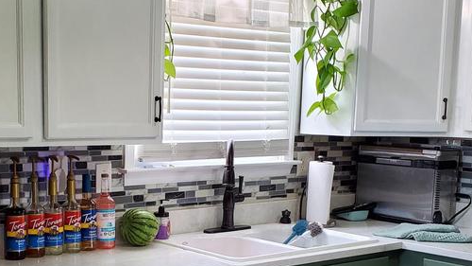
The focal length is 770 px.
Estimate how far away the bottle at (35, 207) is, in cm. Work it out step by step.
Edges: (33, 158), (35, 257)
True size ≈ 37.2 cm
Apparent size = sqrt((35 - 33)^2 + (257 - 158)^2) = 99 px
Distance from the camera = focal length * true size / apparent size = 770 * 37.2 / 99 = 289.3 cm
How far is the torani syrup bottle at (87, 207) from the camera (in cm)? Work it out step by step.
Edges: (87, 172), (89, 250)
True size ≈ 30.9 cm
Apparent size = sqrt((89 - 87)^2 + (250 - 172)^2) = 78 px
Distance from the camera = focal length * true size / apparent size = 770 * 30.9 / 78 = 305.0 cm
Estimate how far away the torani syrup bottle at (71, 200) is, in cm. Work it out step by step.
Edges: (72, 158), (72, 251)
True size ≈ 36.0 cm
Apparent size = 251 - 158 = 93 px
Distance from the camera = focal length * true size / apparent size = 770 * 36.0 / 93 = 298.1 cm
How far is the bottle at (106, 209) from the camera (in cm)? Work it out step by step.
Edges: (103, 168), (107, 249)
True size ≈ 32.0 cm
Apparent size = sqrt((107 - 103)^2 + (249 - 168)^2) = 81 px
Distance from the camera = focal length * true size / apparent size = 770 * 32.0 / 81 = 304.2 cm
